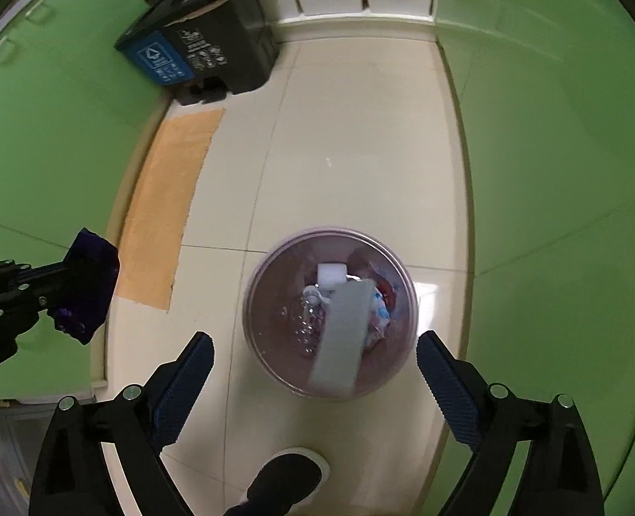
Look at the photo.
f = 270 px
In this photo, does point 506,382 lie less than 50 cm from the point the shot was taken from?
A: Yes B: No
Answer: A
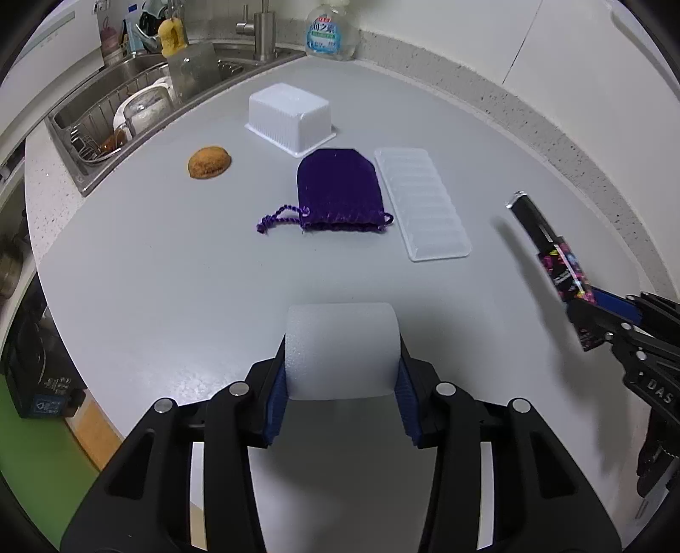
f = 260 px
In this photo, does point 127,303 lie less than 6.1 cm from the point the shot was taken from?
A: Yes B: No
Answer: B
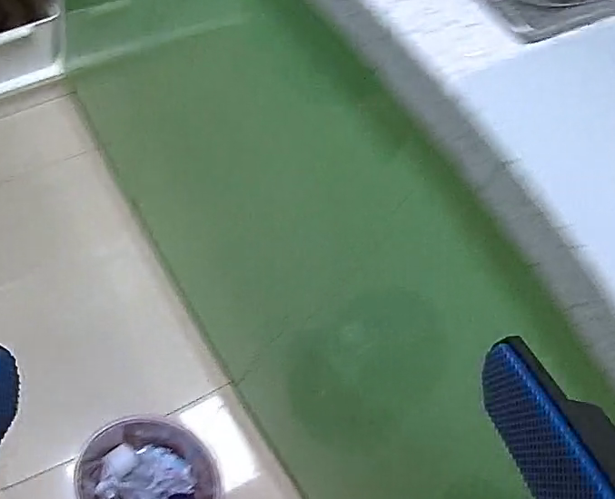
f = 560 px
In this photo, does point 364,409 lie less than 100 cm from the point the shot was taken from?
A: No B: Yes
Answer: B
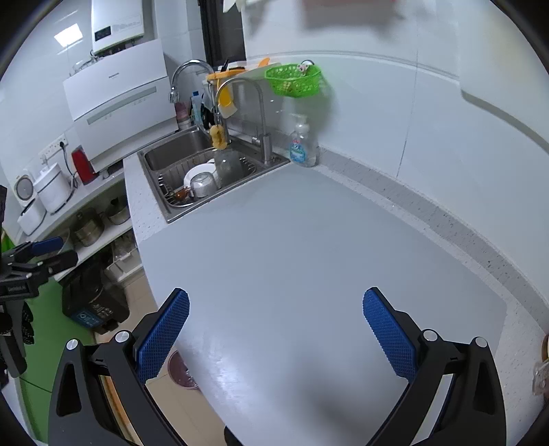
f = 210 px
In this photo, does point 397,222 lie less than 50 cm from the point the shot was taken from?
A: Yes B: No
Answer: A
